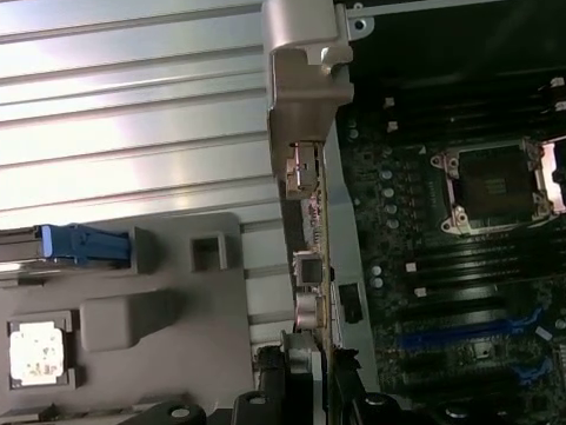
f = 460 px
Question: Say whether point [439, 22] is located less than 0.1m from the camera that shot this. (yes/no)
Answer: no

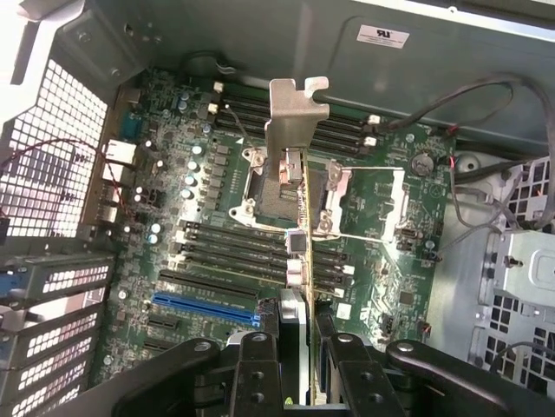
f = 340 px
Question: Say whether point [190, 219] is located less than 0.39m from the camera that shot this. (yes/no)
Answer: yes

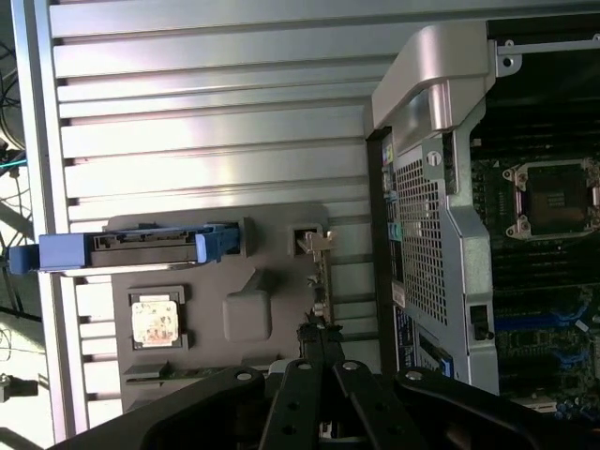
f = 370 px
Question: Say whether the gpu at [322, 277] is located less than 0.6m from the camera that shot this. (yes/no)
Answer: yes

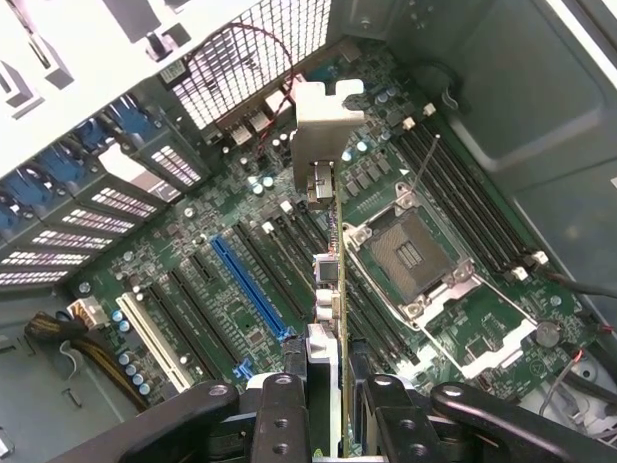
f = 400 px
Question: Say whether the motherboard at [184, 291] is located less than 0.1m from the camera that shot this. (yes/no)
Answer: no

